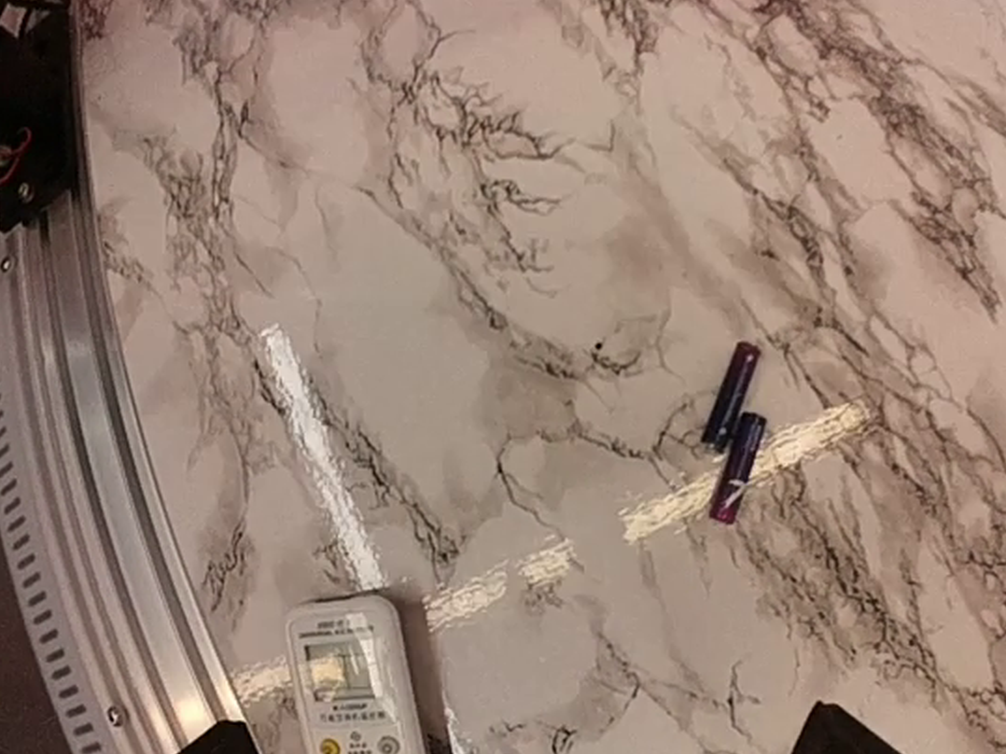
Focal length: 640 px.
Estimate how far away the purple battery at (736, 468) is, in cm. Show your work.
Physical span: about 4.3 cm
Endpoints: (719, 521), (755, 415)
Span in pixels = sqrt((755 - 719)^2 + (521 - 415)^2) = 112 px
Depth = focal length * physical span / span in pixels = 640 * 4.3 / 112 = 24.6 cm
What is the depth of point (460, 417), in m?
0.257
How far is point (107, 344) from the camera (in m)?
0.286
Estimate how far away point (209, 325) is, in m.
0.278
